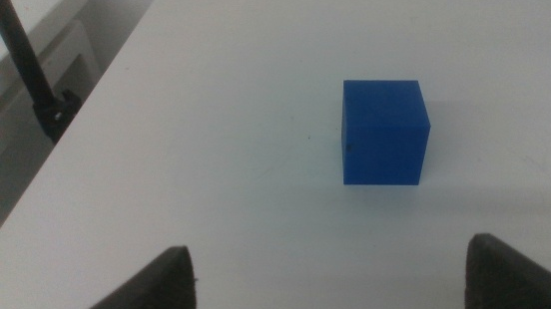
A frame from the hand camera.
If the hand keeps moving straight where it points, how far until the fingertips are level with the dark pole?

33.0 centimeters

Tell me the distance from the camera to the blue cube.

25.7 centimeters

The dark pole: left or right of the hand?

left

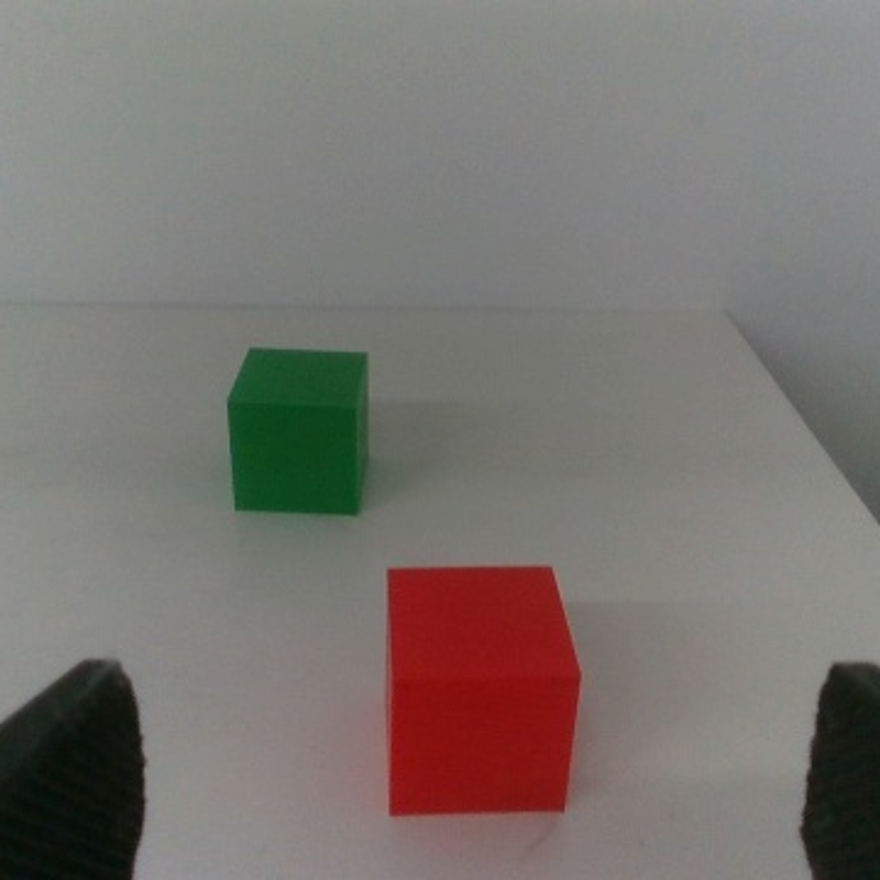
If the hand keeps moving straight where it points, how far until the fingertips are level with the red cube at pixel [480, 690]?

14.7 centimeters

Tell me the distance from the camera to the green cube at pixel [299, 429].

42.8 centimeters

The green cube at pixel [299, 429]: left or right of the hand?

left

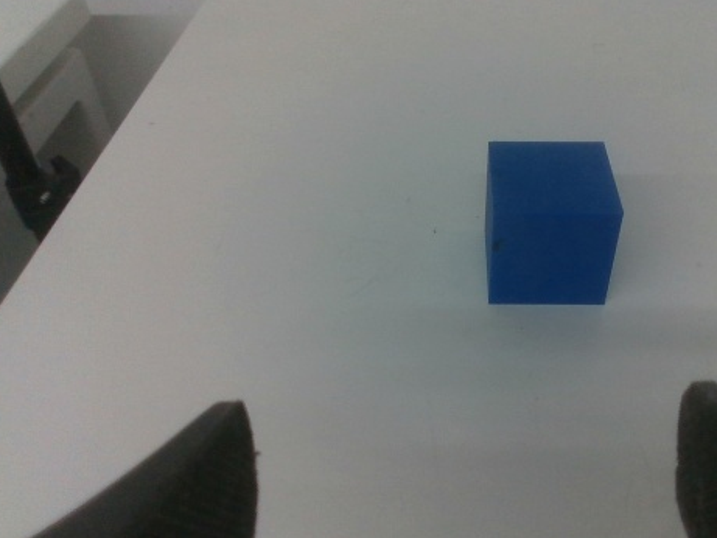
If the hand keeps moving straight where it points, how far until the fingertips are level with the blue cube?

14.4 centimeters

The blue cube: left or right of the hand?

right

